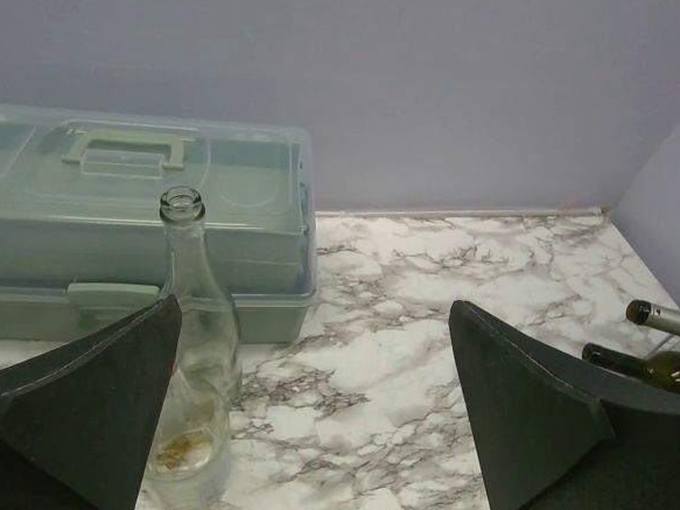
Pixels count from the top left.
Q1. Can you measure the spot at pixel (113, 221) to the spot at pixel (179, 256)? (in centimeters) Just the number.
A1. 11.9

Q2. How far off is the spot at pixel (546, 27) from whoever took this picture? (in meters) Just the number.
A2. 0.618

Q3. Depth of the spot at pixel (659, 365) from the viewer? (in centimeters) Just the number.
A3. 58.7

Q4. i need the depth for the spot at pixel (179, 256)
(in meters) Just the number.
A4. 0.353

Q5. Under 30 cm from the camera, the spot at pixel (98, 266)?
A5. no

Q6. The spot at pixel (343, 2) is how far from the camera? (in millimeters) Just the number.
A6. 548

